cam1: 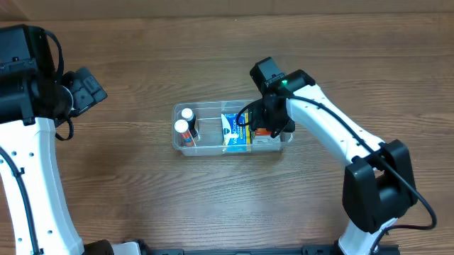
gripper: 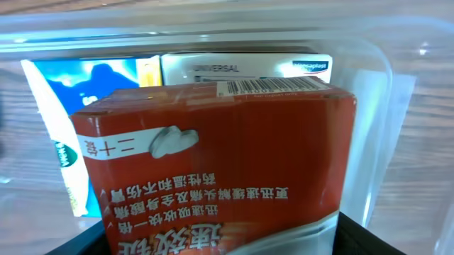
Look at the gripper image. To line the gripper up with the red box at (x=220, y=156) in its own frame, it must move 4 cm up.
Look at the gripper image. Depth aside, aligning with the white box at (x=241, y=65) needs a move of 1 cm right and 5 cm up.
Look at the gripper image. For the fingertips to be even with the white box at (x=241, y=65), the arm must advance 5 cm.
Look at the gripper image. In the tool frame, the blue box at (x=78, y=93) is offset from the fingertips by 8 cm left, 3 cm up and 5 cm forward.
